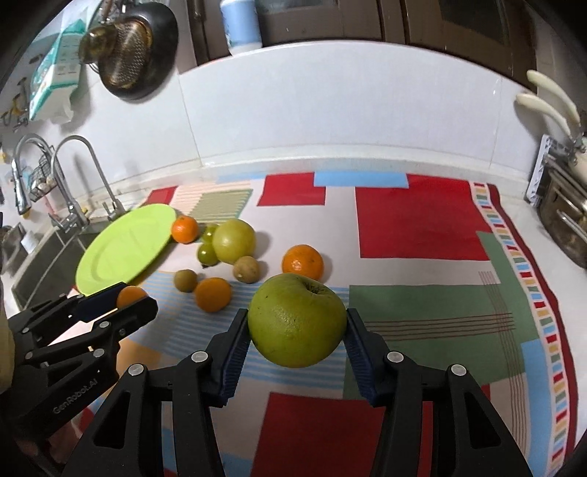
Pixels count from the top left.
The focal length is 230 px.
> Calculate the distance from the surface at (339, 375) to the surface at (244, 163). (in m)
~0.375 m
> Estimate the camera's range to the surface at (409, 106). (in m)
~0.279 m
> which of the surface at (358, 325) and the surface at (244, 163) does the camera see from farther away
the surface at (244, 163)
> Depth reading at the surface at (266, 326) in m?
~0.091 m
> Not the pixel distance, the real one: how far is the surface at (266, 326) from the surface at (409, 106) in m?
~0.384 m
